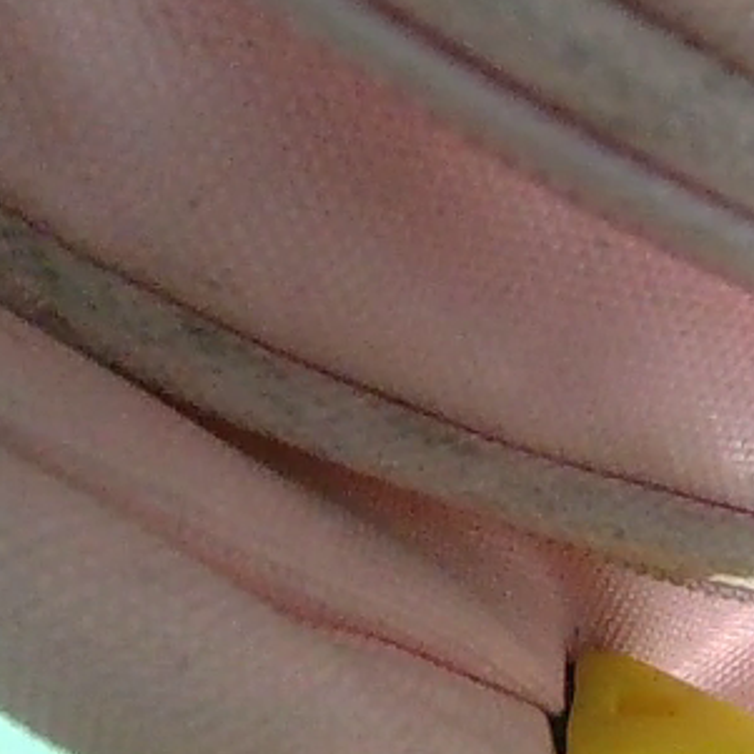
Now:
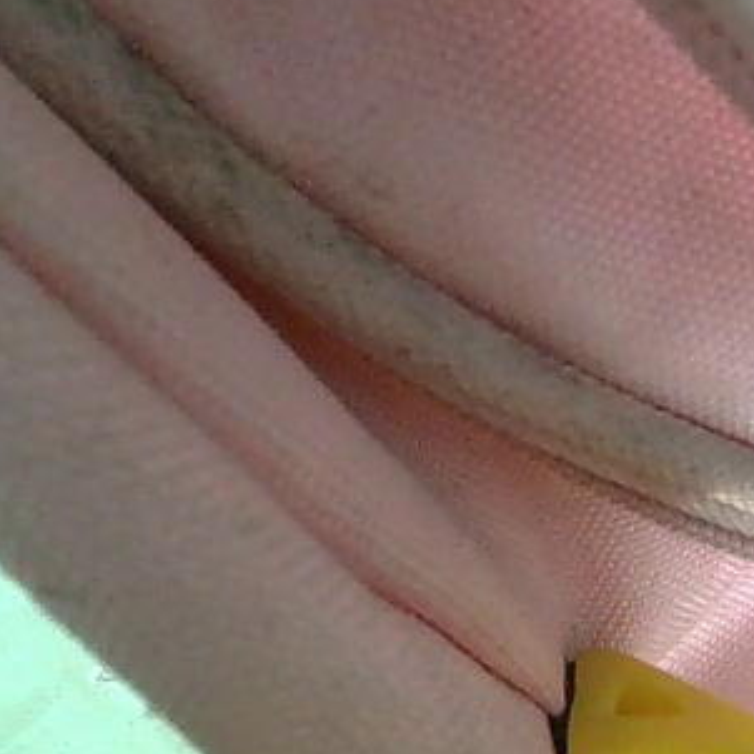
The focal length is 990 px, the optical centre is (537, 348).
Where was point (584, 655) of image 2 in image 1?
moved
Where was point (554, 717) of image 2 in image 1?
on the gripper
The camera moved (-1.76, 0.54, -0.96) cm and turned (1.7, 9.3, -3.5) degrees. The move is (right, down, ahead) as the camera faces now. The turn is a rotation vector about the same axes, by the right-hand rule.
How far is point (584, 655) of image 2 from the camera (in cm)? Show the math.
Match in image 1: it moved, so can't triangulate
Estimated depth ≈ 9.1 cm
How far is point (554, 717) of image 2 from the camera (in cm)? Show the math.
Match in image 1: it moves with the camera, so can't triangulate
Estimated depth ≈ 7.7 cm
